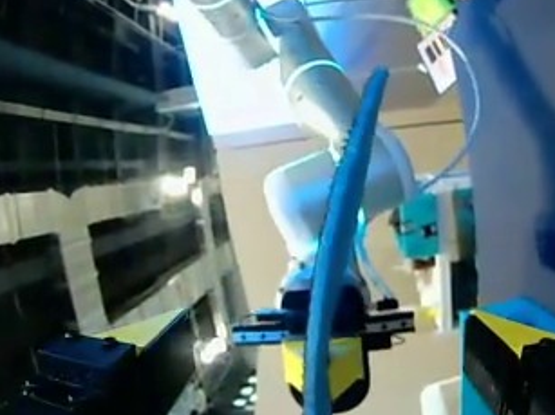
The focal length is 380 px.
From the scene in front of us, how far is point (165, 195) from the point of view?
6440mm

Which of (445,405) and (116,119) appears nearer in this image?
(445,405)

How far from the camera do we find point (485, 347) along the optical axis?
8.7 centimetres

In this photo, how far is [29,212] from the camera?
394.6cm

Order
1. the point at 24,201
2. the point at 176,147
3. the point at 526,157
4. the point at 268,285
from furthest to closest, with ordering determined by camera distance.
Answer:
the point at 176,147 > the point at 24,201 > the point at 268,285 > the point at 526,157

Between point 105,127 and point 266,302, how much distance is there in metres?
3.991

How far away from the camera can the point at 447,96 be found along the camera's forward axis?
2074 millimetres

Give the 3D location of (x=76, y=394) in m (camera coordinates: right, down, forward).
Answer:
(-0.039, 0.036, 0.059)

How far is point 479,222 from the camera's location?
863 mm

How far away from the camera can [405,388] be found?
7.539 ft

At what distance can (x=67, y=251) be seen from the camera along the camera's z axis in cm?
443.9

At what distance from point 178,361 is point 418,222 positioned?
164.8 centimetres

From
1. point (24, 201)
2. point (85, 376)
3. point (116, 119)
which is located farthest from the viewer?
point (116, 119)

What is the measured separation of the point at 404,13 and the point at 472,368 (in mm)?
2195

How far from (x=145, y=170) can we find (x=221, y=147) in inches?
159.17

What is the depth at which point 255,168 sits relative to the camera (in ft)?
7.830

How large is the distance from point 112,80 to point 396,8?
4.809m

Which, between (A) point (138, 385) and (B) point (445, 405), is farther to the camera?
(B) point (445, 405)

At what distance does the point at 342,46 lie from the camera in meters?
2.013

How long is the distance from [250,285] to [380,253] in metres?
0.924

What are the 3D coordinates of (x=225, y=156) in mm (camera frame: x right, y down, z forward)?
(-336, -322, 2401)

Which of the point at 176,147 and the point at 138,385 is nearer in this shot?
the point at 138,385

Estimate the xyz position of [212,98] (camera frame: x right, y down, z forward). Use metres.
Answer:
(-0.365, -0.587, 2.008)
